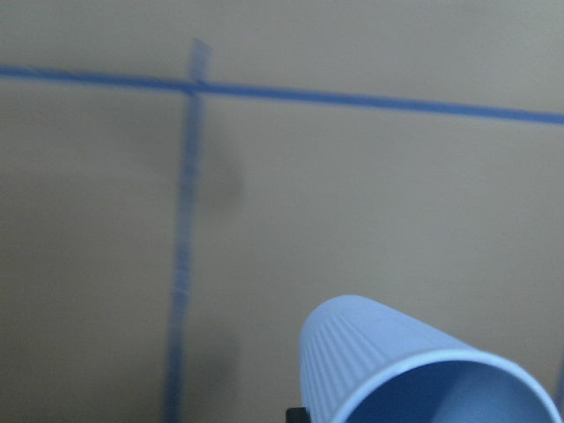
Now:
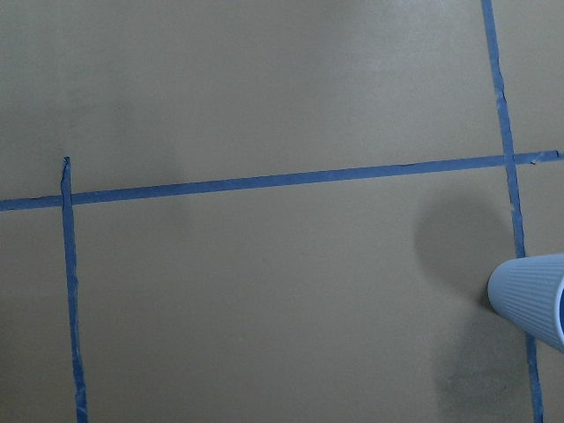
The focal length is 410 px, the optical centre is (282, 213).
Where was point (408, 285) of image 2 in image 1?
[508, 233]
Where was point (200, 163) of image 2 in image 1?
[342, 79]
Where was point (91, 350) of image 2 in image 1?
[208, 246]
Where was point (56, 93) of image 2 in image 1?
out of view
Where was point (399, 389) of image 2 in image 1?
[477, 322]
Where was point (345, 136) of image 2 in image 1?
[487, 78]
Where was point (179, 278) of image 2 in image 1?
[302, 191]
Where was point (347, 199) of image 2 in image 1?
[475, 142]
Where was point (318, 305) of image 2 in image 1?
[425, 238]
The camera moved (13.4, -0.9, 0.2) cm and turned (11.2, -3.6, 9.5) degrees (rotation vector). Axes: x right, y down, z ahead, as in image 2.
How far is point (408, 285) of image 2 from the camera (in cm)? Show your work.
Match in image 1: (508, 233)
Lens distortion: small
Corrected for the turn = (508, 233) rotated by (-11.2, 3.6, -9.5) degrees = (555, 274)
Shift in x = 555 − 408 = 147 px
Pixels from centre = 555 − 282 = 273 px
Depth = (focal length × move right − pixels from centre × move ahead) / shift = (410 × 13.4 − 273 × 0.2) / 147 = (5494 − 54.6) / 147 = 5439.4 / 147 = 37.0 cm
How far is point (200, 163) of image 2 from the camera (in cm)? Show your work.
Match in image 1: (342, 79)
Lens distortion: small
Corrected for the turn = (342, 79) rotated by (-11.2, 3.6, -9.5) degrees = (349, 153)
Shift in x = 349 − 200 = 149 px
Pixels from centre = 349 − 282 = 67 px
Depth = (focal length × move right − pixels from centre × move ahead) / shift = (410 × 13.4 − 67 × 0.2) / 149 = (5494 − 13.4) / 149 = 5480.6 / 149 = 36.8 cm
